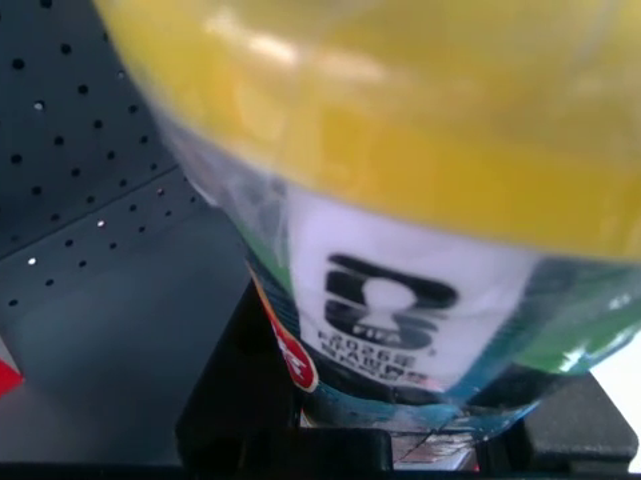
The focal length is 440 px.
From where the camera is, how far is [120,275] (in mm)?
345

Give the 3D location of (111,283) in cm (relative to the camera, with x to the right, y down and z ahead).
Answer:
(-15.7, 3.3, 34.0)

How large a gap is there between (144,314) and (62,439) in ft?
0.302

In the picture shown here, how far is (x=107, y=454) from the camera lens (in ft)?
0.874

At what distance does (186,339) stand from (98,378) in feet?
0.194

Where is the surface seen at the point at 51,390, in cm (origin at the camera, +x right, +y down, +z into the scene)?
(-17.1, 9.6, 28.7)

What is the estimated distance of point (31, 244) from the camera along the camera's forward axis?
0.300 meters

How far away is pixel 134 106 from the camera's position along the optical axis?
30.3cm

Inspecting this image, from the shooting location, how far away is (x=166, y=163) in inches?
13.54

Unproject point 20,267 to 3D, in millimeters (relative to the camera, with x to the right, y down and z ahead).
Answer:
(-198, 18, 302)

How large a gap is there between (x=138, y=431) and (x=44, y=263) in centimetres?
13.3

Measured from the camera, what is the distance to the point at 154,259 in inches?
14.04

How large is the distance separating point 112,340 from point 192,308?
0.187 ft

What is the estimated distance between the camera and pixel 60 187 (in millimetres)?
294

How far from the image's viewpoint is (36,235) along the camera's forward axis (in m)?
0.300

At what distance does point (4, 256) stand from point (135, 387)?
0.119m

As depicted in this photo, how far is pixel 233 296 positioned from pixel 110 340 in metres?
0.089

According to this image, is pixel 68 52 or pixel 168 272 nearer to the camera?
pixel 68 52

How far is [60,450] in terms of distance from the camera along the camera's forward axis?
26.5cm
